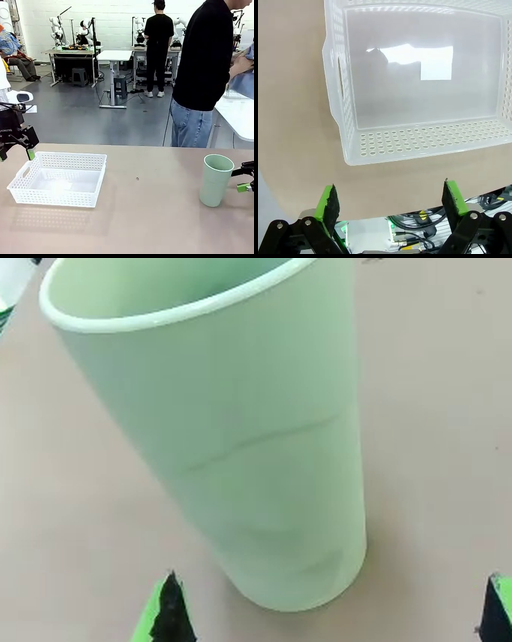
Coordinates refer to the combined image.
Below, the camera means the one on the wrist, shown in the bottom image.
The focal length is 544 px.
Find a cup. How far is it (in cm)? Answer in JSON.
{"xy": [223, 413], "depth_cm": 12.9}
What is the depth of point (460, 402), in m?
0.300
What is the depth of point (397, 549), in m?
0.241
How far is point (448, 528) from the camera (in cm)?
24.4
